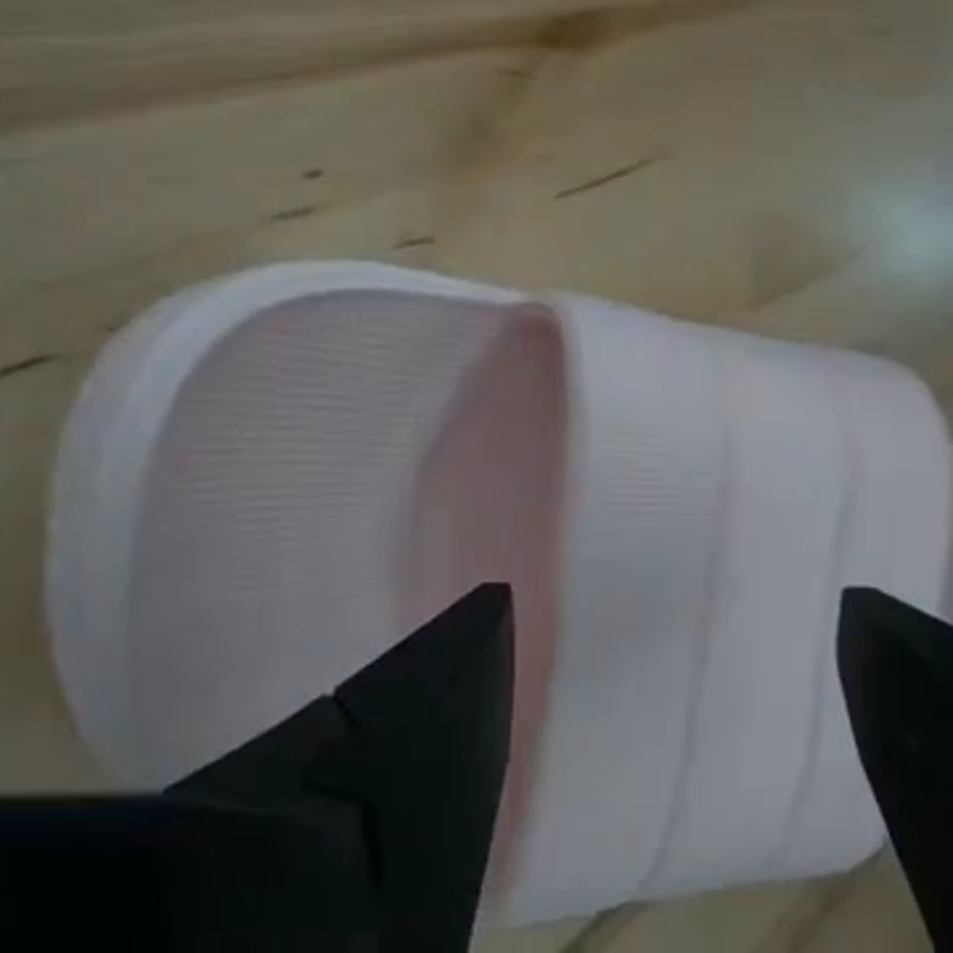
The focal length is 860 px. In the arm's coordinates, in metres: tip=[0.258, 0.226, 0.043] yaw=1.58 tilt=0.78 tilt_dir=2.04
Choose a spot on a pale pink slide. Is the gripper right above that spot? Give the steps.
Pale pink slide: pixel (369, 438)
Where the gripper would land: (558, 610)
Error right in the picture ≈ -0.017 m
Error up in the picture ≈ 0.026 m
Picture right, in the arm's axes = (cos(yaw), sin(yaw)) = (cos(1.58), sin(1.58)) = (-0.009, 1.000)
Picture up, in the arm's axes = (-sin(yaw), cos(yaw)) = (-1.000, -0.009)
Move = error right × picture right + error up × picture up = -0.017 × (-0.009, 1.000) + 0.026 × (-1.000, -0.009) = (-0.026, -0.017) m
Target = tip + move = (0.258, 0.226) + (-0.026, -0.017) = (0.232, 0.209) m
Length of the move = √((-0.026)² + (-0.017)²) = 0.031 m
Lined up (within 0.02 m)? 0.031 ≥ 0.02, so no
